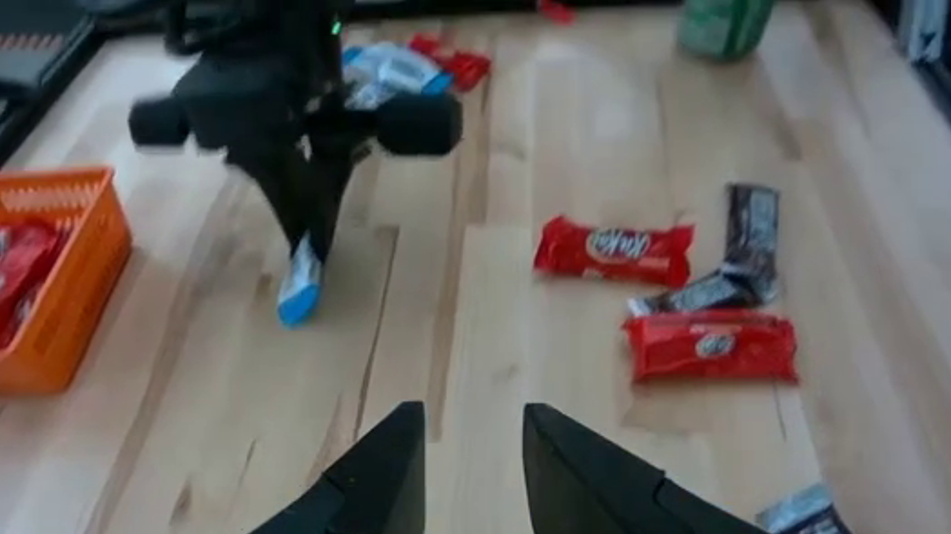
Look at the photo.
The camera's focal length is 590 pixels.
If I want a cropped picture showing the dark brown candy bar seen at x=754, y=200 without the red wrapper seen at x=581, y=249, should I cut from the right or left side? Left
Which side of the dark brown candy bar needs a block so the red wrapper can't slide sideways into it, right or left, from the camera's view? Left
